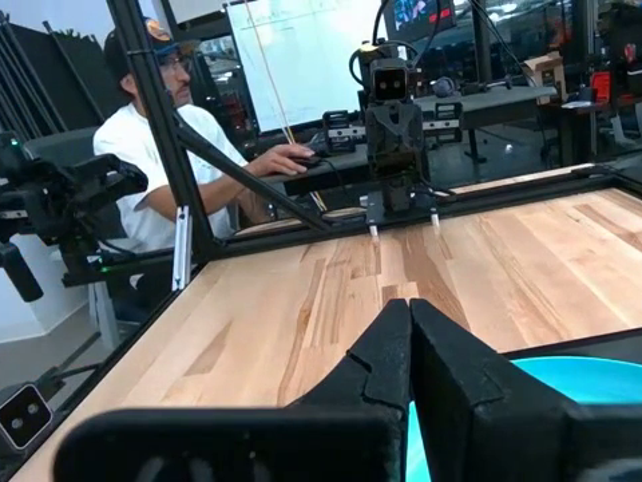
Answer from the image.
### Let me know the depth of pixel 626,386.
0.27 m.

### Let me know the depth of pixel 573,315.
0.39 m.

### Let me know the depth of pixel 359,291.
0.56 m.

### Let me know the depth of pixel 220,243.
0.83 m.

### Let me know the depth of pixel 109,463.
0.04 m.

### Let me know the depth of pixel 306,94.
3.19 m.

